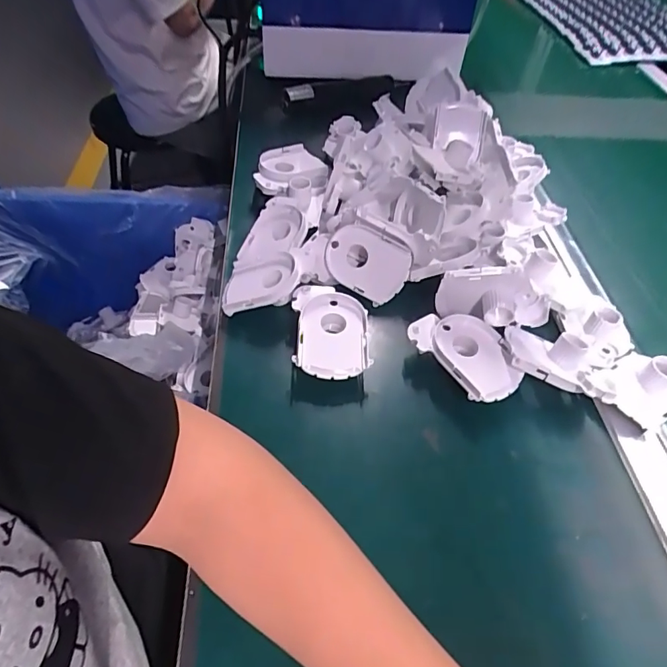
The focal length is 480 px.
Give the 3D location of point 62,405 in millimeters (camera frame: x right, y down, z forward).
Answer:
(-124, 33, 218)

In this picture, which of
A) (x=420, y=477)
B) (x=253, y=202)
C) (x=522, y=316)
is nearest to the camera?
(x=420, y=477)

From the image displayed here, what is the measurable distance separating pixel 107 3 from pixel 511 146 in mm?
760

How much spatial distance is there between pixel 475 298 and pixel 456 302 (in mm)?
18

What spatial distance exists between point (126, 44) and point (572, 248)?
35.52 inches

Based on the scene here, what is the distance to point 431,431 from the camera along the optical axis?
0.40 metres

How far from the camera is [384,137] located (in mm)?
546

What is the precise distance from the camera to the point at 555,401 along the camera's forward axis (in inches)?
17.52

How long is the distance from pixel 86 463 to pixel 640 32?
1.19 m

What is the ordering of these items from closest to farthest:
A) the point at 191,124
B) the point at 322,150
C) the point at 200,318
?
the point at 322,150
the point at 200,318
the point at 191,124

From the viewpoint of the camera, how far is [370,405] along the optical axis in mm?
427

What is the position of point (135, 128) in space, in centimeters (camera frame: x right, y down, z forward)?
(-45.7, -47.4, 110.7)

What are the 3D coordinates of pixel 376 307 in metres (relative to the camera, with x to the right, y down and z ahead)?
(0.045, -0.027, 0.495)

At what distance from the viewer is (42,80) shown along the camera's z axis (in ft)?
4.16

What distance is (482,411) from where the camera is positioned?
406mm

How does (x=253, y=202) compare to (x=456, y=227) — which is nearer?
(x=456, y=227)

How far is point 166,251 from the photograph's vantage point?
2.762 feet

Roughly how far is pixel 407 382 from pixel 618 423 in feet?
0.62

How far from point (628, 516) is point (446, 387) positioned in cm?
16.7

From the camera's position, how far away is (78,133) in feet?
4.40

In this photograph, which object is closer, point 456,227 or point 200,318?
point 456,227

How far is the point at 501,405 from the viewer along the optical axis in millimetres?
410

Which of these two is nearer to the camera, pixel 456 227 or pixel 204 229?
pixel 456 227
